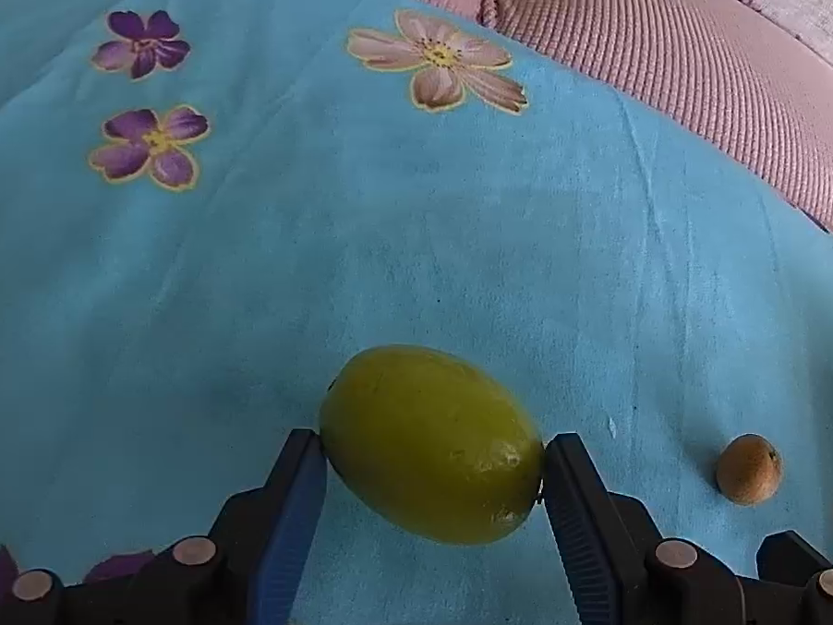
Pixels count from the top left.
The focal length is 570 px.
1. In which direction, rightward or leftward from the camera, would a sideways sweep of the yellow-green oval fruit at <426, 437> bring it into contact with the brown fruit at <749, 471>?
rightward
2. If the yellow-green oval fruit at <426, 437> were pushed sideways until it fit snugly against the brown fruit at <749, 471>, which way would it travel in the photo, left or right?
right
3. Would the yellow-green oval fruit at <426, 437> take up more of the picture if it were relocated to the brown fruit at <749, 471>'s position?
no
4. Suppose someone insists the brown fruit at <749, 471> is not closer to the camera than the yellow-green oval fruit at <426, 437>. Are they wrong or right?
right
